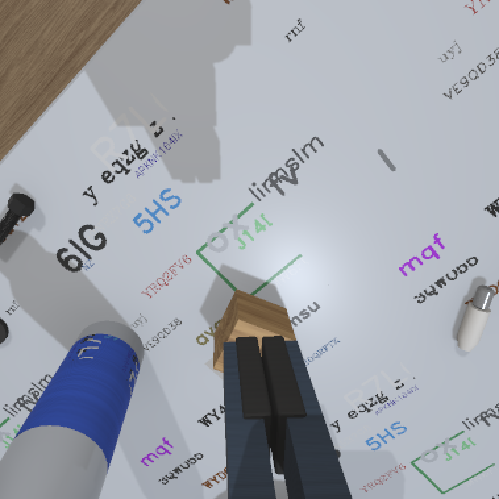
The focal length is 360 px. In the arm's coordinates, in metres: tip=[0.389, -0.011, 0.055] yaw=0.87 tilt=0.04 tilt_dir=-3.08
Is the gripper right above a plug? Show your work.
Plug: at (475, 319)
Going straight down, the gripper lands at: (242, 252)
Offset right in the image ≈ 0.147 m
Offset up in the image ≈ -0.042 m
Image right, in the arm's axes = (cos(yaw), sin(yaw)) = (cos(0.87), sin(0.87)) = (0.645, 0.764)
Image up, in the arm's axes = (-sin(yaw), cos(yaw)) = (-0.764, 0.645)
Move = offset right × image right + offset up × image up = 0.147 × (0.645, 0.764) + (-0.042) × (-0.764, 0.645) = (0.127, 0.085) m
Target = tip + move = (0.389, -0.011) + (0.127, 0.085) = (0.516, 0.074) m
Length of the move = √(0.127² + 0.085²) = 0.153 m
Lined up (within 0.02 m)? 0.153 ≥ 0.02, so no
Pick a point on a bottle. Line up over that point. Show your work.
Bottle: at (63, 444)
Going straight down, the gripper lands at: (242, 252)
Offset right in the image ≈ -0.081 m
Offset up in the image ≈ -0.050 m
Image right, in the arm's axes = (cos(yaw), sin(yaw)) = (cos(0.87), sin(0.87)) = (0.645, 0.764)
Image up, in the arm's axes = (-sin(yaw), cos(yaw)) = (-0.764, 0.645)
Move = offset right × image right + offset up × image up = -0.081 × (0.645, 0.764) + (-0.050) × (-0.764, 0.645) = (-0.014, -0.094) m
Target = tip + move = (0.389, -0.011) + (-0.014, -0.094) = (0.375, -0.105) m
Length of the move = √((-0.014)² + (-0.094)²) = 0.095 m
Already lined up (within 0.02 m)? 0.095 ≥ 0.02, so no
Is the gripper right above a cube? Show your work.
Cube: at (249, 323)
Going straight down, the gripper lands at: (242, 252)
Offset right in the image ≈ 0.002 m
Offset up in the image ≈ -0.029 m
Image right, in the arm's axes = (cos(yaw), sin(yaw)) = (cos(0.87), sin(0.87)) = (0.645, 0.764)
Image up, in the arm's axes = (-sin(yaw), cos(yaw)) = (-0.764, 0.645)
Move = offset right × image right + offset up × image up = 0.002 × (0.645, 0.764) + (-0.029) × (-0.764, 0.645) = (0.023, -0.017) m
Target = tip + move = (0.389, -0.011) + (0.023, -0.017) = (0.412, -0.028) m
Length of the move = √(0.023² + (-0.017)²) = 0.029 m
Lined up (within 0.02 m)? 0.029 ≥ 0.02, so no
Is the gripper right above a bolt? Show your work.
Bolt: at (9, 220)
Going straight down, the gripper lands at: (242, 252)
Offset right in the image ≈ -0.135 m
Offset up in the image ≈ 0.025 m
Image right, in the arm's axes = (cos(yaw), sin(yaw)) = (cos(0.87), sin(0.87)) = (0.645, 0.764)
Image up, in the arm's axes = (-sin(yaw), cos(yaw)) = (-0.764, 0.645)
Move = offset right × image right + offset up × image up = -0.135 × (0.645, 0.764) + 0.025 × (-0.764, 0.645) = (-0.106, -0.087) m
Target = tip + move = (0.389, -0.011) + (-0.106, -0.087) = (0.283, -0.098) m
Length of the move = √((-0.106)² + (-0.087)²) = 0.137 m
Lined up (within 0.02 m)? 0.137 ≥ 0.02, so no
